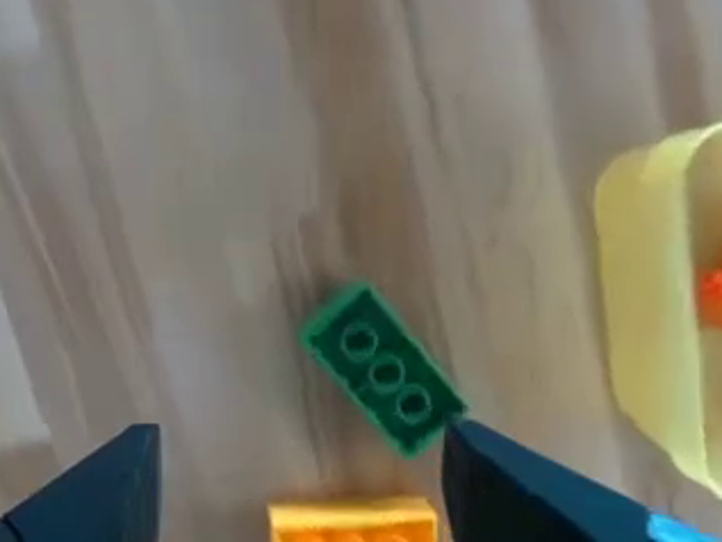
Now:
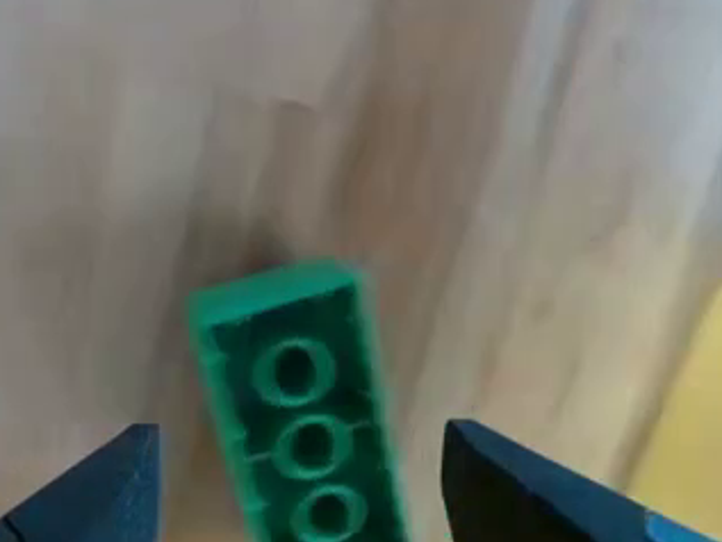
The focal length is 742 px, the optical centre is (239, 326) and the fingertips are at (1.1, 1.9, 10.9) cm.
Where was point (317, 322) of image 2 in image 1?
[361, 312]
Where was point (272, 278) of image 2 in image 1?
[332, 298]
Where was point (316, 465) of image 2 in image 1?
[394, 382]
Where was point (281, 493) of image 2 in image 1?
[382, 404]
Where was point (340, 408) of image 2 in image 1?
[393, 349]
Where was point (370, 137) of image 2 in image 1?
[349, 211]
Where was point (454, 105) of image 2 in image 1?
[385, 172]
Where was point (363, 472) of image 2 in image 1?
[421, 376]
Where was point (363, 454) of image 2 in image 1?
[417, 367]
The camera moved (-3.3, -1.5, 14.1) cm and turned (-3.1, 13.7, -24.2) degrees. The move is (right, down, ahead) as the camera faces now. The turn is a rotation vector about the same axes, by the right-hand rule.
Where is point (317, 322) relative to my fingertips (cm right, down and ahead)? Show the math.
Same point in image 1: (361, 312)
Lens distortion: small
With the camera's turn undone = (361, 312) rotated by (3.1, -13.7, 24.2) degrees = (191, 287)
Disparity in x = 191 − 317 = -126 px
Pixels from centre = 191 − 239 = -48 px
Depth = (focal length × move right − pixels from centre × move ahead) ÷ disparity = (742 × (-3.3) − (-48) × 14.1) ÷ (-126) = (-2448.6 − (-676.8)) ÷ (-126) = -1771.8 ÷ (-126) = 14.1 cm
Right of the camera = (x − centre x) × depth ÷ focal length = (317 − 239) × 14.1 ÷ 742 = 1.5 cm
Down from the camera = (y − centre y) × depth ÷ focal length = (322 − 326) × 14.1 ÷ 742 = -0.1 cm
Offset = (right, down, depth) − fingertips = (1.5, -0.1, 14.1) − (1.1, 1.9, 10.9) = (0.4, -2.0, 3.2) cm
Would closing now pinch that exact spot? no
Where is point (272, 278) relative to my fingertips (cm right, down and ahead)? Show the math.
Same point in image 1: (332, 298)
Lens distortion: small
With the camera's turn undone = (332, 298) rotated by (3.1, -13.7, 24.2) degrees = (171, 262)
Disparity in x = 171 − 272 = -101 px
Pixels from centre = 171 − 239 = -68 px
Depth = (focal length × move right − pixels from centre × move ahead) ÷ disparity = (742 × (-3.3) − (-68) × 14.1) ÷ (-101) = (-2448.6 − (-958.8)) ÷ (-101) = -1489.8 ÷ (-101) = 14.8 cm
Right of the camera = (x − centre x) × depth ÷ focal length = (272 − 239) × 14.8 ÷ 742 = 0.7 cm
Down from the camera = (y − centre y) × depth ÷ focal length = (278 − 326) × 14.8 ÷ 742 = -1.0 cm
Offset = (right, down, depth) − fingertips = (0.7, -1.0, 14.8) − (1.1, 1.9, 10.9) = (-0.4, -2.9, 3.9) cm
Would closing now pinch that exact spot? no
